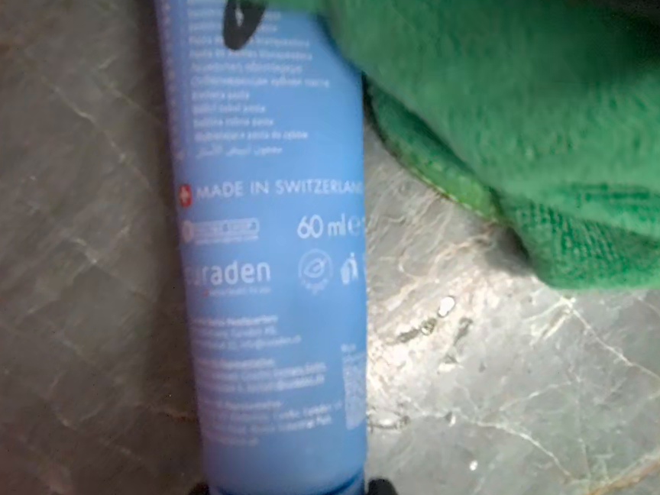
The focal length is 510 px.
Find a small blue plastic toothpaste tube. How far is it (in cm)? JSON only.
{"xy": [265, 102], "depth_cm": 8.3}
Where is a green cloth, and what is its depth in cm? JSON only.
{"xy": [647, 143], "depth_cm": 6.8}
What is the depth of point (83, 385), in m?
0.104
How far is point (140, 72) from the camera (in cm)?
10.2
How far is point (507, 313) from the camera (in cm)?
11.5
